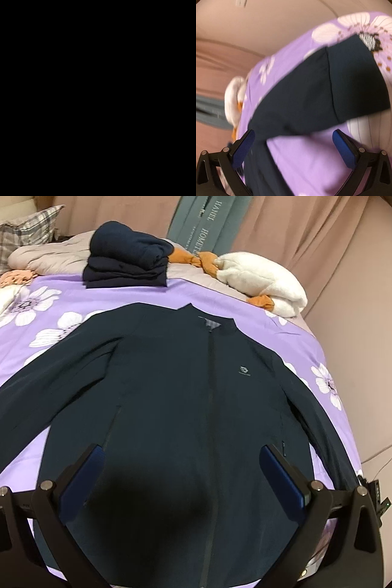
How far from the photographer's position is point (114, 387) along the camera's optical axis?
299 millimetres

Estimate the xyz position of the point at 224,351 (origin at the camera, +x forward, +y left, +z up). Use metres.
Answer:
(0.480, -0.074, 0.108)

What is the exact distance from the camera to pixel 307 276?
109.0 cm

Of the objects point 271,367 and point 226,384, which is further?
point 271,367

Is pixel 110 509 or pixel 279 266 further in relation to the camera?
pixel 279 266

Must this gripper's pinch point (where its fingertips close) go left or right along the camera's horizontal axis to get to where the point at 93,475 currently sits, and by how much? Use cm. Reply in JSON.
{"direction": "left", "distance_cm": 4.9}

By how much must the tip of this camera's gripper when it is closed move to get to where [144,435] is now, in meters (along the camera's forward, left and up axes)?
(0.136, 0.068, -0.031)

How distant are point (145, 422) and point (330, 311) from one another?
5.275 feet

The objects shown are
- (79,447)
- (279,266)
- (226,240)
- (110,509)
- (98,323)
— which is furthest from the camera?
(226,240)

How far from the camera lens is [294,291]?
0.664m

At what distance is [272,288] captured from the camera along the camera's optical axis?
0.666 meters

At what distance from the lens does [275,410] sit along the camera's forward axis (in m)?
0.406

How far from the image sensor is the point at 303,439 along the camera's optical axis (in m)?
0.383

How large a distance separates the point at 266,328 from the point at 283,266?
0.892 meters

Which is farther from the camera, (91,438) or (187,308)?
(187,308)

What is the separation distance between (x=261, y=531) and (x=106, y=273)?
2.615 ft

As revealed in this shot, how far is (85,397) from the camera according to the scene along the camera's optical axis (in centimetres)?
26.4

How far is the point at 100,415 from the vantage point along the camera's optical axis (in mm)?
258

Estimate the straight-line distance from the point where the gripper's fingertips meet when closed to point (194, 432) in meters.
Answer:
0.174

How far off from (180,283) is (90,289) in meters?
0.317

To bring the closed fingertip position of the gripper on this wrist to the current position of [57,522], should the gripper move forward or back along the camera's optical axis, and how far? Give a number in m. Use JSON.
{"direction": "back", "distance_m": 0.091}

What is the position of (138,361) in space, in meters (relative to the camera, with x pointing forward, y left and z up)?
(0.346, 0.112, 0.059)

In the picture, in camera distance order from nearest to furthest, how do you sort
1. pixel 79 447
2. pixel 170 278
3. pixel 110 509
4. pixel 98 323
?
pixel 110 509 → pixel 79 447 → pixel 98 323 → pixel 170 278

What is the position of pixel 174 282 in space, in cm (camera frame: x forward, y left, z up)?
(57.8, 7.4, 39.2)

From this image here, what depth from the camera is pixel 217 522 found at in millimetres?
218

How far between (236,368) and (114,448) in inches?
13.27

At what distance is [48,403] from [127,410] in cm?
13.4
